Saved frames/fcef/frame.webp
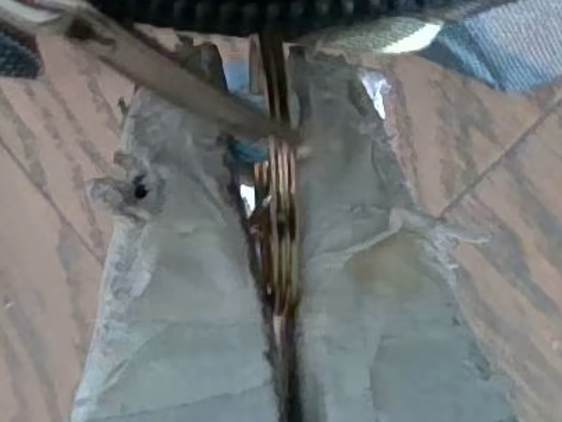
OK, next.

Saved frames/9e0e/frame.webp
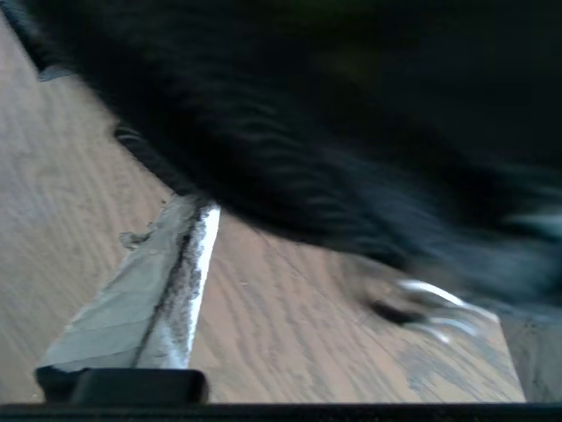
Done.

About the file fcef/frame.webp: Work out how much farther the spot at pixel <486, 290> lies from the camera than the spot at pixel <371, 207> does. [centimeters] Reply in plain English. About 12.7 centimetres.
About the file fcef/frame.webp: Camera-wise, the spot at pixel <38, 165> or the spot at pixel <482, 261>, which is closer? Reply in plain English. Going with the spot at pixel <482, 261>.
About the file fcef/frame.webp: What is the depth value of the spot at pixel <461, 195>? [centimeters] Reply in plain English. I'd say 21.9 centimetres.
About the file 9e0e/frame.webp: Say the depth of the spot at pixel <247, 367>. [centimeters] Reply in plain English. Looks like 25.1 centimetres.
